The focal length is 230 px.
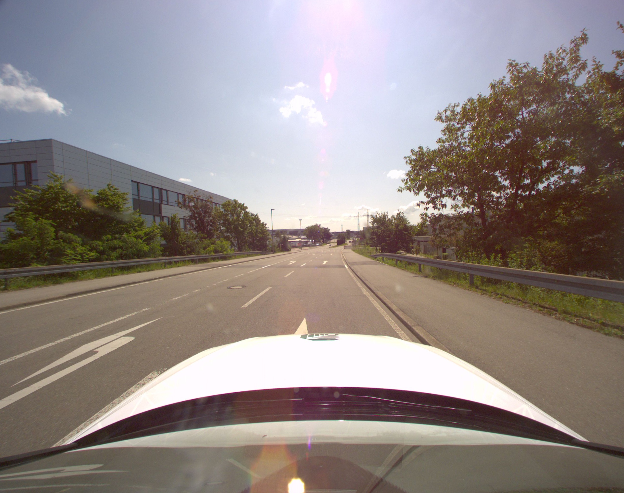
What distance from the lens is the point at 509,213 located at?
1156 cm

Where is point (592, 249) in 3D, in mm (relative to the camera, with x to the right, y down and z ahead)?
(8590, 134, 7254)

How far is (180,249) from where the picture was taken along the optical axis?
2202 centimetres

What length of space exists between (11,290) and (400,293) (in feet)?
42.3

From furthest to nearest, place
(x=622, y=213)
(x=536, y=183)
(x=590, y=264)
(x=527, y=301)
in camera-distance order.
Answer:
(x=536, y=183) > (x=590, y=264) > (x=622, y=213) > (x=527, y=301)

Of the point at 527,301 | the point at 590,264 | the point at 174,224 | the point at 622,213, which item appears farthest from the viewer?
the point at 174,224

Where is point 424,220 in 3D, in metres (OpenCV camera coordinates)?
(6.12, -1.37, 13.20)

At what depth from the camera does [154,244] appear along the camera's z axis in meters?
16.1

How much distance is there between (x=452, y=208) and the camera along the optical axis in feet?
54.2

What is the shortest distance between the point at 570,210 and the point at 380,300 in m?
9.12

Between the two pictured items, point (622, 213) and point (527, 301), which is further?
point (622, 213)

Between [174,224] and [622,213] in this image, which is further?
[174,224]

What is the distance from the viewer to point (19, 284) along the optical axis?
859cm

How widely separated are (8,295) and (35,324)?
15.0 ft

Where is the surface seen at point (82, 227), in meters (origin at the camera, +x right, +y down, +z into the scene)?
(-13.35, -1.01, 13.33)

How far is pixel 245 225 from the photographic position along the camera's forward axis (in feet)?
112

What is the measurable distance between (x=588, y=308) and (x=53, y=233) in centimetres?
1744

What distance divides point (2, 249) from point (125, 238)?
4.82 m

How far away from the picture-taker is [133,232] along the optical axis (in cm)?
1581

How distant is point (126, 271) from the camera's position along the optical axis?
1331cm

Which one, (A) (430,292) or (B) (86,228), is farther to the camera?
(B) (86,228)

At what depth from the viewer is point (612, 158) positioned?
19.7ft

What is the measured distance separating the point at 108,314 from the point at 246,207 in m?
31.1
